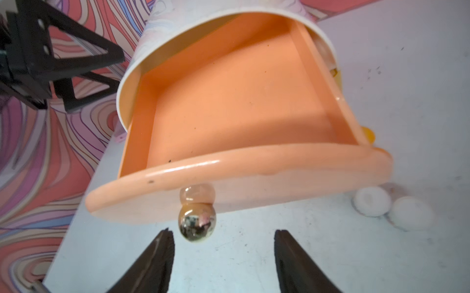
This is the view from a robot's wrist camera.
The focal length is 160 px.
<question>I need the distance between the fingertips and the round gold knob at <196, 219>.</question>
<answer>21 mm</answer>
